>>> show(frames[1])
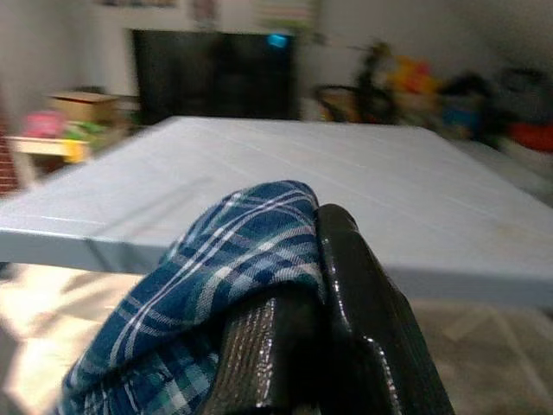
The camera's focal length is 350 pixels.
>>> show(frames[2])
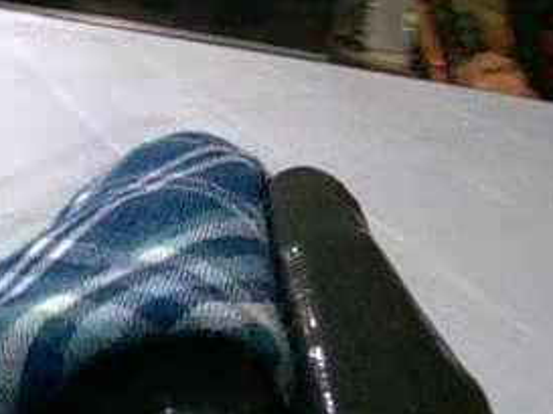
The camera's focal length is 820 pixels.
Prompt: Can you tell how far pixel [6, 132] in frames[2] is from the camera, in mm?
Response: Roughly 499 millimetres.

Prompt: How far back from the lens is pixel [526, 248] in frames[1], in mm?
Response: Depth: 408 millimetres.

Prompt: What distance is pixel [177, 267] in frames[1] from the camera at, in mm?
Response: Close to 75 millimetres.

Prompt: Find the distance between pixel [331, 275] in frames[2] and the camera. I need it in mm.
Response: About 72 millimetres.

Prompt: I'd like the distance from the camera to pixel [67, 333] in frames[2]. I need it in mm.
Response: Its depth is about 61 millimetres.

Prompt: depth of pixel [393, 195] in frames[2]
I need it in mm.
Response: Maybe 520 millimetres.

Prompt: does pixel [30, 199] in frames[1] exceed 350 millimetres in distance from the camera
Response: yes

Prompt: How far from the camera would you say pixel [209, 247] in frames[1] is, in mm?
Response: 74 millimetres or so.

